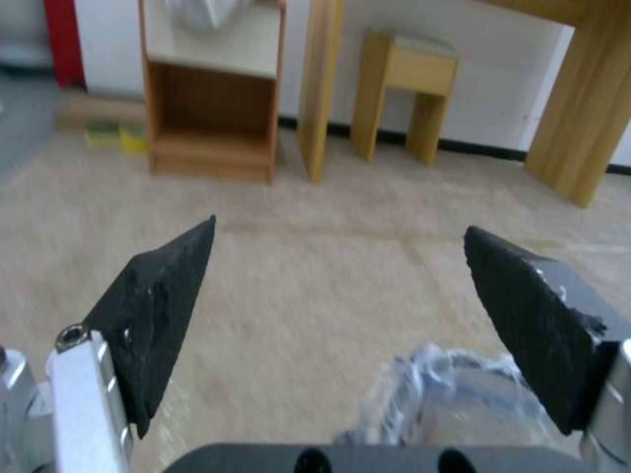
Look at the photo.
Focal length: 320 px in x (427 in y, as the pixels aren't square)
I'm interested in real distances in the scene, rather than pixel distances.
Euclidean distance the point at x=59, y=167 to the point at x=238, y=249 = 61.8cm
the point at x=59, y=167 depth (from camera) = 96.0cm
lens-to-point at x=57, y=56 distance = 142.8cm
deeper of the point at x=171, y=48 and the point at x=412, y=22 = the point at x=412, y=22
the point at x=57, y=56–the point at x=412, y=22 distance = 165.0cm
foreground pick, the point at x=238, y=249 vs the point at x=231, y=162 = the point at x=238, y=249
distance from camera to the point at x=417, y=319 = 76.7cm
